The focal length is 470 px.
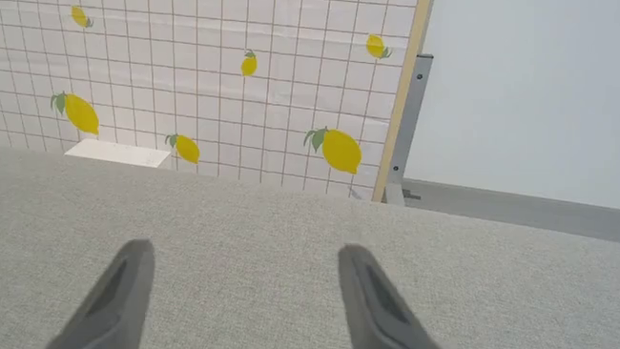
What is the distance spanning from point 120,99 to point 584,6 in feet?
3.104

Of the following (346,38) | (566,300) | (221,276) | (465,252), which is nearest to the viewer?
(221,276)

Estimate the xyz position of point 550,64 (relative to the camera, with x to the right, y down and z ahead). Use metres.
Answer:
(0.487, -0.222, 1.070)

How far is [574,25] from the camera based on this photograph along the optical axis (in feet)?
3.394

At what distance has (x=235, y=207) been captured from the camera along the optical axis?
1.459 feet

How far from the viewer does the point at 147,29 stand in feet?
3.046

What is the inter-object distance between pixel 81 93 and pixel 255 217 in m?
0.765

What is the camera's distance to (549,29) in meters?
1.041

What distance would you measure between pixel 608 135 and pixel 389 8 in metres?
0.592

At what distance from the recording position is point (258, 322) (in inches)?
12.21

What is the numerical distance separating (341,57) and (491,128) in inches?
16.70

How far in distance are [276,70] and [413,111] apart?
34.1 centimetres

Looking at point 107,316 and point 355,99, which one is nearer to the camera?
point 107,316

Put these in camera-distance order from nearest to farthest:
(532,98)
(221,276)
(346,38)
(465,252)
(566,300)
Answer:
(221,276) → (566,300) → (465,252) → (346,38) → (532,98)

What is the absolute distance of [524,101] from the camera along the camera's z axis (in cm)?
110.8

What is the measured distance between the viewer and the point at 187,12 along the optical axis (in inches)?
35.76

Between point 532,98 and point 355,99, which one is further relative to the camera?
point 532,98

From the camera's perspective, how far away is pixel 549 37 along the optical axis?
1.049m

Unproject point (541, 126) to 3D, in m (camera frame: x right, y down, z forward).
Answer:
(0.498, -0.101, 1.127)

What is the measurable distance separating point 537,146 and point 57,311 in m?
1.099

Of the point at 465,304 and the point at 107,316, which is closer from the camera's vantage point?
the point at 107,316

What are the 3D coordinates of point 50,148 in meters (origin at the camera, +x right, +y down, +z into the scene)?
(-0.621, -0.067, 1.063)

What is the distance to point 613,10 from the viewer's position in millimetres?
1017
